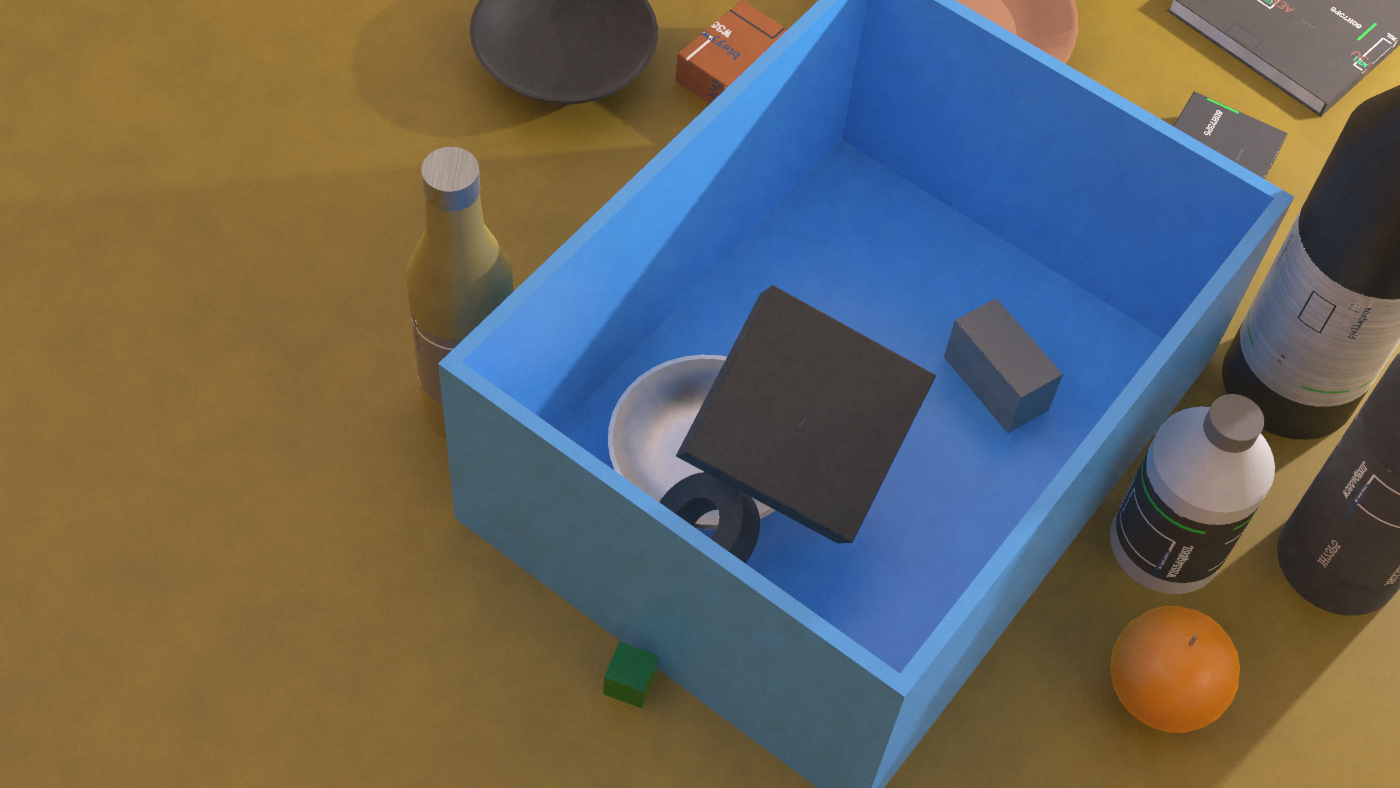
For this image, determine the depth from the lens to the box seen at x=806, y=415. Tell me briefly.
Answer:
Approximately 1.057 m.
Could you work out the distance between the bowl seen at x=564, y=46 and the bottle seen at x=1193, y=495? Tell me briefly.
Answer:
About 0.559 m apart.
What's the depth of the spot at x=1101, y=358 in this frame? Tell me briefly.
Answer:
I'd estimate 1.237 m.
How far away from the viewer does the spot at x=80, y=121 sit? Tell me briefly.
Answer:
Around 1.298 m.
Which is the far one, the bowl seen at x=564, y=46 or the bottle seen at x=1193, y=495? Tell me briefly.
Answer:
the bowl
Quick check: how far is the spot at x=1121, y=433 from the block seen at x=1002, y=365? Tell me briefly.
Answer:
They're about 0.139 m apart.
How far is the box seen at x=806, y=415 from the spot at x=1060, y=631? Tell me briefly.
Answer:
roughly 0.216 m
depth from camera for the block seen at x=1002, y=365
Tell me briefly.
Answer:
1.178 m, roughly.
